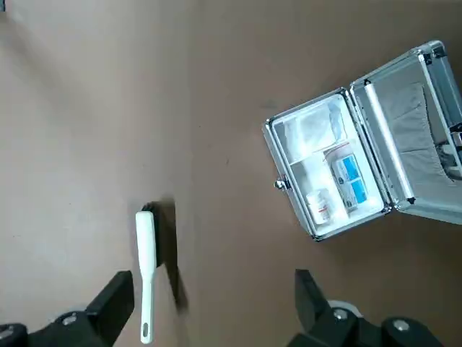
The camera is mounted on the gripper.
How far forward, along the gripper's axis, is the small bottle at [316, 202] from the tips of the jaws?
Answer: About 0.371 metres.
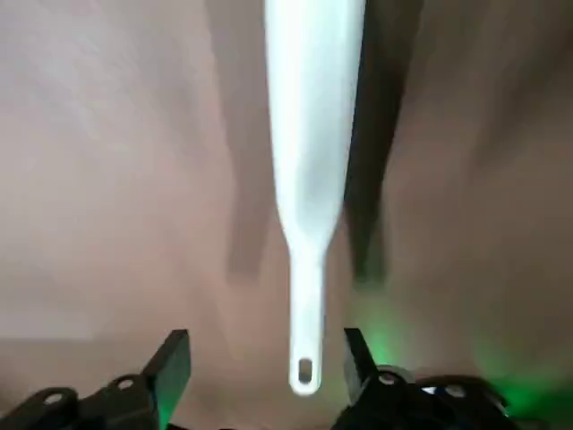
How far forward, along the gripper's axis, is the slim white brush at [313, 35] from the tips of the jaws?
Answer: About 0.009 metres.
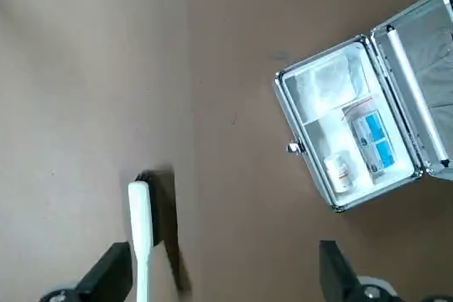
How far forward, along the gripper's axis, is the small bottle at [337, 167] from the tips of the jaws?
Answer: About 0.373 metres.
